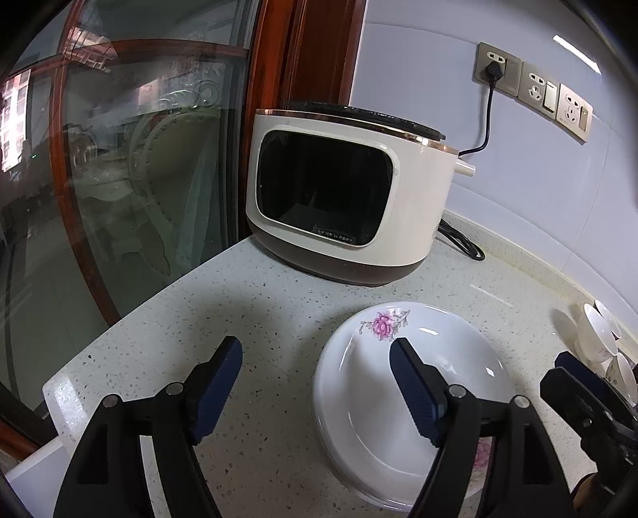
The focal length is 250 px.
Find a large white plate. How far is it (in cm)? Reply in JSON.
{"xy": [375, 446], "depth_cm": 13.0}
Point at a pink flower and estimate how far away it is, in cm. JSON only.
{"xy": [382, 324], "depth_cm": 17.8}
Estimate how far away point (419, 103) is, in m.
0.342
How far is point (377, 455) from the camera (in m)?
0.125
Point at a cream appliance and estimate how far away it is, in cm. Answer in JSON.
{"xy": [349, 187], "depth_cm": 17.7}
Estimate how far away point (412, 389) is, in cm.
8.5
